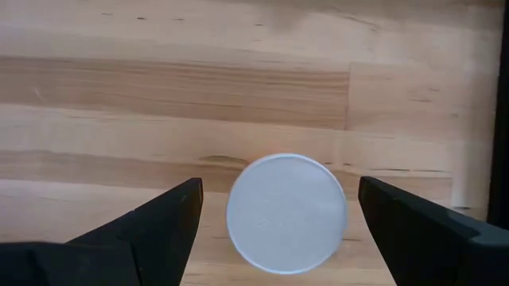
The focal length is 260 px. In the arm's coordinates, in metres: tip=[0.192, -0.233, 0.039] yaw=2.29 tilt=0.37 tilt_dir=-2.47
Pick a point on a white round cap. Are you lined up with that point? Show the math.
White round cap: pixel (287, 214)
Where the gripper would land: (285, 185)
Offset right in the picture ≈ 0.000 m
Offset up in the picture ≈ -0.008 m
Picture right, in the arm's axes = (cos(yaw), sin(yaw)) = (cos(2.29), sin(2.29)) = (-0.659, 0.752)
Picture up, in the arm's axes = (-sin(yaw), cos(yaw)) = (-0.752, -0.659)
Move = offset right · picture right + offset up · picture up = 0.000 · (-0.659, 0.752) + (-0.008) · (-0.752, -0.659) = (0.006, 0.005) m
New position = tip + move = (0.192, -0.233) + (0.006, 0.005) = (0.198, -0.228) m
Length of the move = √(0.006² + 0.005²) = 0.008 m
Lined up (within 0.02 m)? 0.008 < 0.02, so yes
